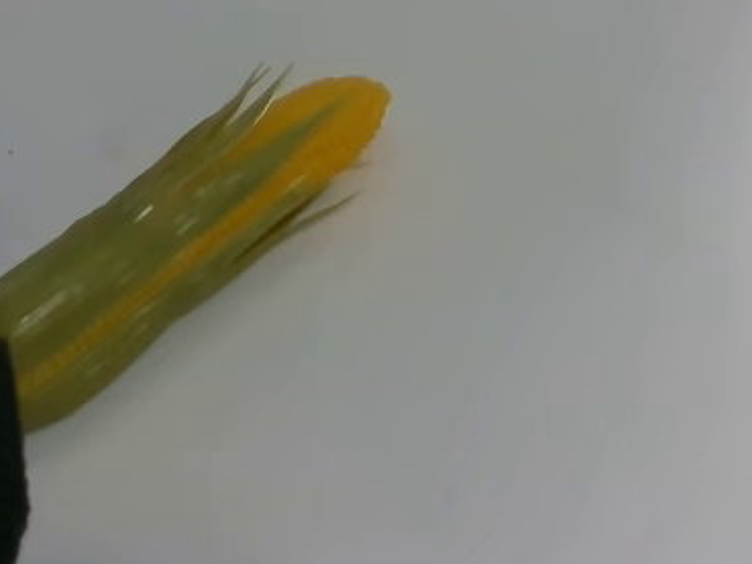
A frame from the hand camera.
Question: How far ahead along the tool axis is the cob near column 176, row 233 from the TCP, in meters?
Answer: 0.270 m

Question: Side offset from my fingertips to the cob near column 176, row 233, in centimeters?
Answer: 8.1 cm left

